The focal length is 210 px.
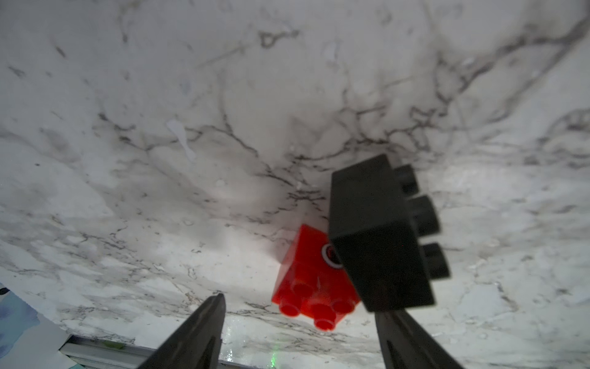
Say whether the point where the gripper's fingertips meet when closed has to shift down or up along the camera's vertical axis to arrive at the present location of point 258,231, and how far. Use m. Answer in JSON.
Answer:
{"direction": "up", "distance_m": 0.030}

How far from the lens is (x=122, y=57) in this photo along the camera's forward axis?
72 mm

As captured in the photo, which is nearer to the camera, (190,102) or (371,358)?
(190,102)

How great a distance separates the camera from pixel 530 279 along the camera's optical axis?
8.9 cm

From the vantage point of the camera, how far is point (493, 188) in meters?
0.072

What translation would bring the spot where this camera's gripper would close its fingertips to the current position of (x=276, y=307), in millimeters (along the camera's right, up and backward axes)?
(-14, -24, -44)

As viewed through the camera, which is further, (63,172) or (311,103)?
(63,172)

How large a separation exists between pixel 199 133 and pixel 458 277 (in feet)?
0.421

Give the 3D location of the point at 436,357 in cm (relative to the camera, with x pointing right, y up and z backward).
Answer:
(3.9, -4.5, -5.8)

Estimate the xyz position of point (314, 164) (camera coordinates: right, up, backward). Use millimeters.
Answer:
(7, 9, -80)

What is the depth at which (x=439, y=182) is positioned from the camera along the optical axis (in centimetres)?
7.4

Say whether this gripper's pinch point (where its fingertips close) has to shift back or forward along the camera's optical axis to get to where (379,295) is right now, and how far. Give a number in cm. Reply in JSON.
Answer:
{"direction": "back", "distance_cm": 3.5}

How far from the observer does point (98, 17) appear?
0.067m

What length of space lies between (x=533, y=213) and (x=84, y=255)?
257 millimetres

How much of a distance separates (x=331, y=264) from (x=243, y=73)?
0.237ft

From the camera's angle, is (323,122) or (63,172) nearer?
(323,122)

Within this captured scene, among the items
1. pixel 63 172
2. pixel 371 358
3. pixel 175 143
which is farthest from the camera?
pixel 371 358

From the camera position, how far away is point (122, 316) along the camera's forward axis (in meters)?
0.203

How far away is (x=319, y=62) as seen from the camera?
62 millimetres

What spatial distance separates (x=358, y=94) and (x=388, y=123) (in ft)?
0.044

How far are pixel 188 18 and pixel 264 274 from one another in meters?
0.114

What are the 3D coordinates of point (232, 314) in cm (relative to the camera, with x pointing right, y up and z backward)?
(-5.0, -8.9, -15.7)

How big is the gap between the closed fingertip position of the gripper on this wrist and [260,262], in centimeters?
3.3

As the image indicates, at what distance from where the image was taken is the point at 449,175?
7.2 centimetres

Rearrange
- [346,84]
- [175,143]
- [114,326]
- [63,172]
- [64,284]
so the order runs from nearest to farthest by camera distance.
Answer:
[346,84] → [175,143] → [63,172] → [64,284] → [114,326]

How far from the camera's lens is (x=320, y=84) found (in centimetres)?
6.5

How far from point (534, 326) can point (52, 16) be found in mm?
235
